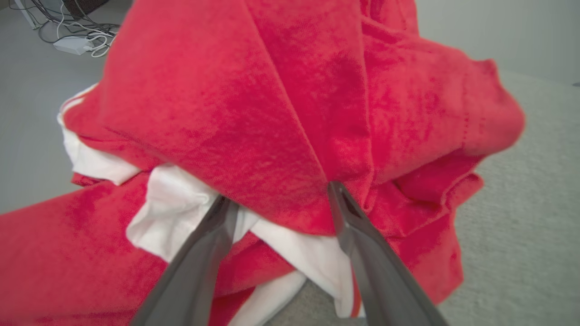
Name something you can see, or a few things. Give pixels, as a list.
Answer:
- garment [254, 91]
- power strip [72, 43]

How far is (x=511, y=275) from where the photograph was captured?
101 millimetres

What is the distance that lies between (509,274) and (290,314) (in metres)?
0.106

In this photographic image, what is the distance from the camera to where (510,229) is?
11.3 cm

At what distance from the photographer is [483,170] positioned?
5.31 inches

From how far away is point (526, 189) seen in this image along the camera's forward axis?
0.415 ft

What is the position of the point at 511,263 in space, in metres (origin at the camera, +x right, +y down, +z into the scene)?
(0.109, 0.044, 0.104)

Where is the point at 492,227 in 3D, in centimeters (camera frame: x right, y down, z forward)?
(10.8, 2.9, 11.4)

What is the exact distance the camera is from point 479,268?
0.340 feet

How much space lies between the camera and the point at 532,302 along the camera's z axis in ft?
0.309

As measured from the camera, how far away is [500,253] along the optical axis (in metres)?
0.107

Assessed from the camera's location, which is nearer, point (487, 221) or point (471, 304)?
point (471, 304)

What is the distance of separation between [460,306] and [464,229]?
0.128ft

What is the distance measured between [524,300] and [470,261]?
2.7 cm

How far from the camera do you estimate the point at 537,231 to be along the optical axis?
0.368ft
